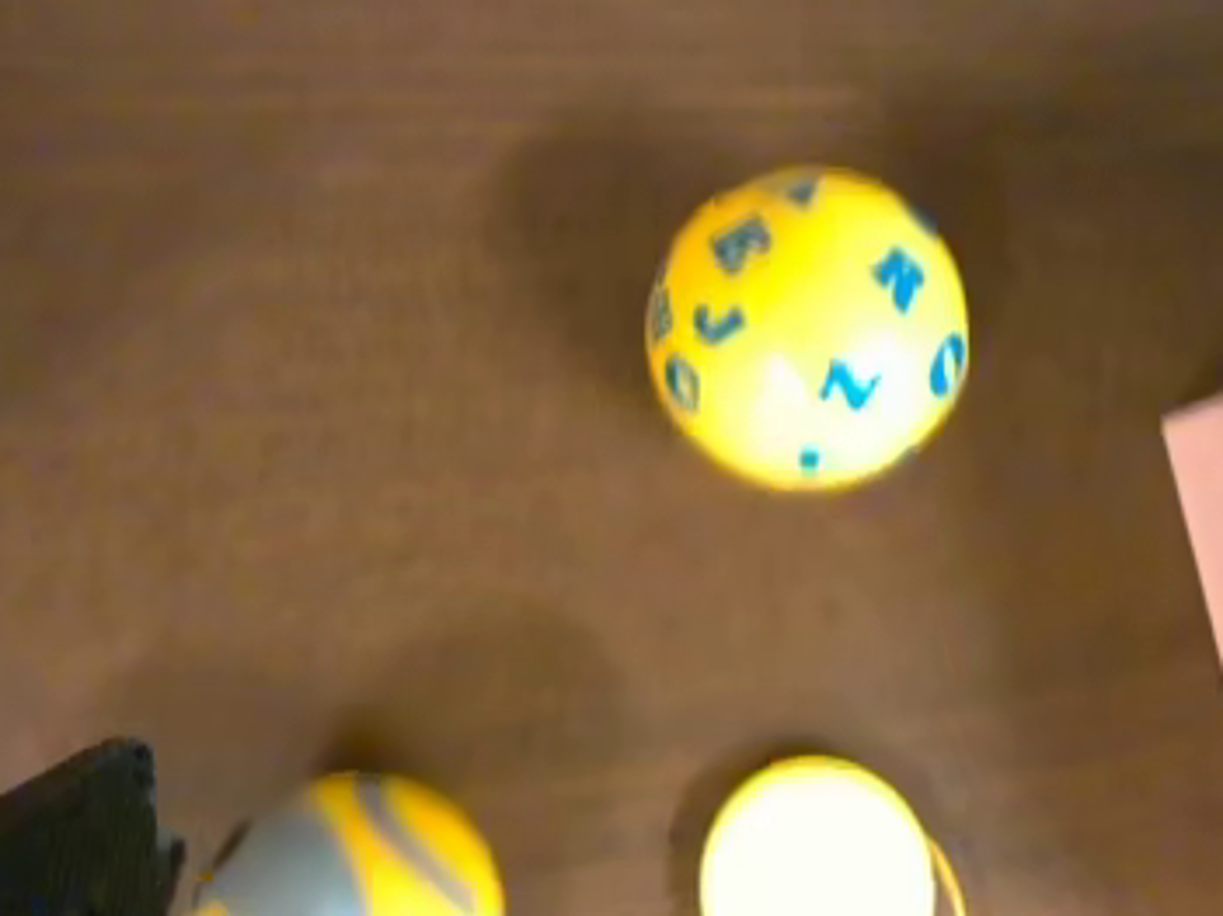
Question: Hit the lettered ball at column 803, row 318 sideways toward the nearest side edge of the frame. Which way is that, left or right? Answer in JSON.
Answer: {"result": "right"}

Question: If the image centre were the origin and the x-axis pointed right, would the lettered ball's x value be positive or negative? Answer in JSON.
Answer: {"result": "positive"}

